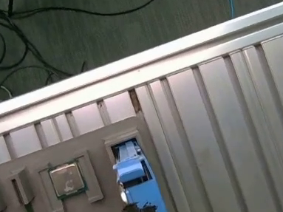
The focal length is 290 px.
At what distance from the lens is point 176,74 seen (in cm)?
35.2

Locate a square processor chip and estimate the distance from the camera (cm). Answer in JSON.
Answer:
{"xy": [66, 180], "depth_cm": 32.2}

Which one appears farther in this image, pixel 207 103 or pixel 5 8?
pixel 5 8

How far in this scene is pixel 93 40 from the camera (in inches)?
45.23

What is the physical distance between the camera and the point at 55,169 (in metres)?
0.321

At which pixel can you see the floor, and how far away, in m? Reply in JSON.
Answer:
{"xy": [75, 42], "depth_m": 1.144}

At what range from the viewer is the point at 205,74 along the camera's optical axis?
35.5 centimetres

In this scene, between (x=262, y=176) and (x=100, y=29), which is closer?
(x=262, y=176)

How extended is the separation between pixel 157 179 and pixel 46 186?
0.423 ft

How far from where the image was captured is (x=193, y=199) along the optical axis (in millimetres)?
355

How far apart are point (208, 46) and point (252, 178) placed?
0.541 feet

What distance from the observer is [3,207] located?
0.319m

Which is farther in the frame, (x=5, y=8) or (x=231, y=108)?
(x=5, y=8)

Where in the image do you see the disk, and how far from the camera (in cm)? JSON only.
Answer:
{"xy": [131, 173], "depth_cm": 18.4}

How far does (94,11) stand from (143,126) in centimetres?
91.5

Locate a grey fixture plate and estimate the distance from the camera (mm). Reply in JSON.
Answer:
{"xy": [91, 142], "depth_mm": 337}

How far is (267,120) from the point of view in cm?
36.2

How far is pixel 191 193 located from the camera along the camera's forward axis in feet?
1.164

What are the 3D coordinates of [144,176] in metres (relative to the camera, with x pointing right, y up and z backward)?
(0.002, -0.045, -0.190)

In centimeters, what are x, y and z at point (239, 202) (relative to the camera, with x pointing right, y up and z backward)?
(11.6, -11.5, -35.9)

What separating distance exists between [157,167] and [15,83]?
3.129 feet
